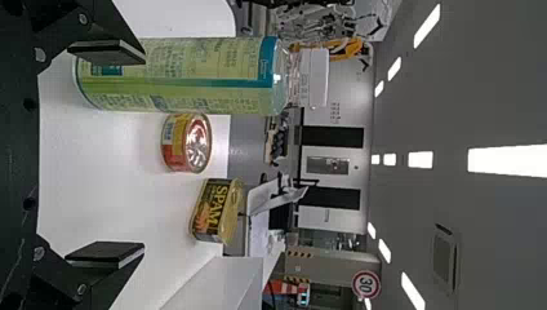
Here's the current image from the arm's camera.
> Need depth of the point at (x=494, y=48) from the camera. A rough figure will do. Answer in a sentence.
The image puts the point at (x=494, y=48) at a depth of 3.1 metres.
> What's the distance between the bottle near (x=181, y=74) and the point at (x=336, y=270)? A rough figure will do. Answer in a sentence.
A string stretched from the bottle near (x=181, y=74) to the point at (x=336, y=270) would measure 8.3 metres.
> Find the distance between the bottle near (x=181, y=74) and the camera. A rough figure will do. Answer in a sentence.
In this image, the depth of the bottle near (x=181, y=74) is roughly 0.2 metres.
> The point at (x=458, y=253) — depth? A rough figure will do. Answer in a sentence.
Judging by eye, the point at (x=458, y=253) is 3.5 metres from the camera.
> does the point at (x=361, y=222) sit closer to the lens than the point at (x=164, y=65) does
No
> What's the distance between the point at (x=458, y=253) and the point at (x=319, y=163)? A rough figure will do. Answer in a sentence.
In the real scene, the point at (x=458, y=253) and the point at (x=319, y=163) are separated by 6.2 metres, point to point.
